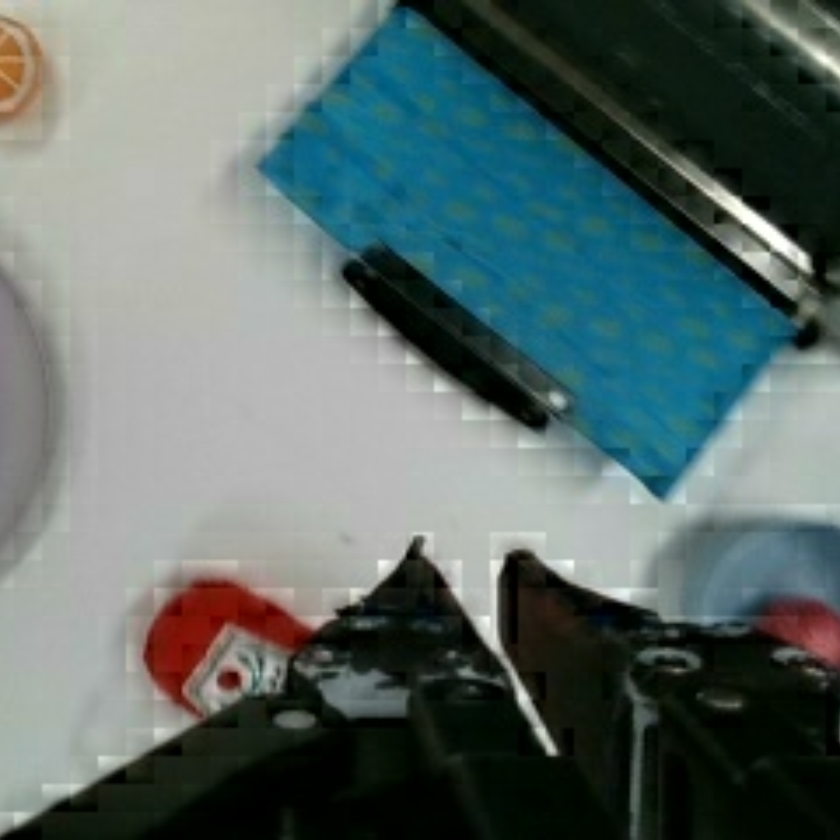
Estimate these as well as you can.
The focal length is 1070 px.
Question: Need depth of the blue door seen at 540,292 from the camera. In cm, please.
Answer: 55.5

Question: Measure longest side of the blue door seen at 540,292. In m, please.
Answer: 0.262

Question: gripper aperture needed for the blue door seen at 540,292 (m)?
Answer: 0.101

